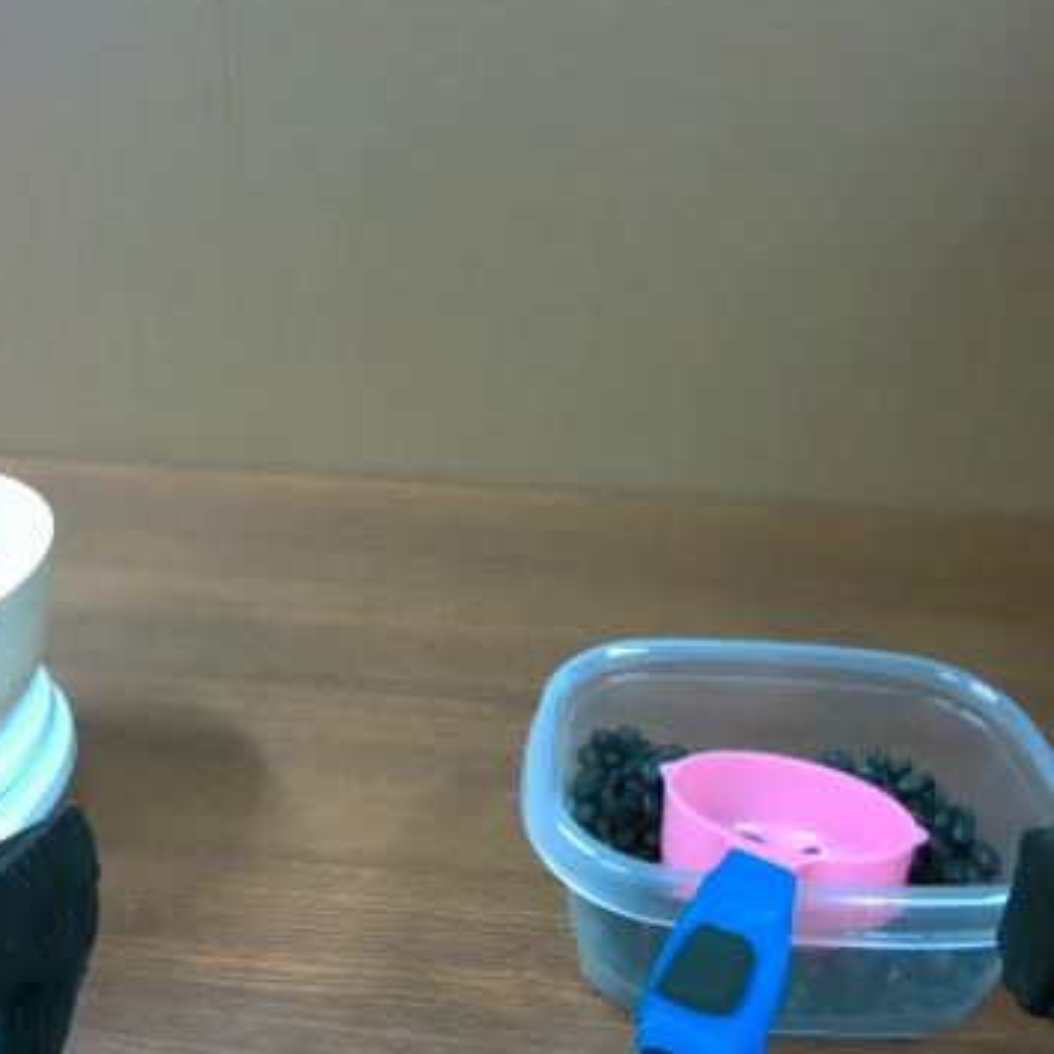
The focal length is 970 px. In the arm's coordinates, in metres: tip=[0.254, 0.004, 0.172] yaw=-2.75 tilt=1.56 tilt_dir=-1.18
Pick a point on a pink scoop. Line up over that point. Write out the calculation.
Pink scoop: pixel (772, 805)
Spot straight below the gripper: below the picture
Error right in the picture ≈ 0.073 m
Error up in the picture ≈ 0.175 m
Picture right, in the arm's axes = (cos(yaw), sin(yaw)) = (cos(-2.75), sin(-2.75)) = (-0.924, -0.382)
Picture up, in the arm's axes = (-sin(yaw), cos(yaw)) = (0.382, -0.924)
Move = error right × picture right + error up × picture up = 0.073 × (-0.924, -0.382) + 0.175 × (0.382, -0.924) = (-0.001, -0.190) m
New position = tip + move = (0.254, 0.004) + (-0.001, -0.190) = (0.253, -0.186) m
Length of the move = √((-0.001)² + (-0.190)²) = 0.190 m
Lined up before moving (within 0.02 m)? 0.190 ≥ 0.02, so no
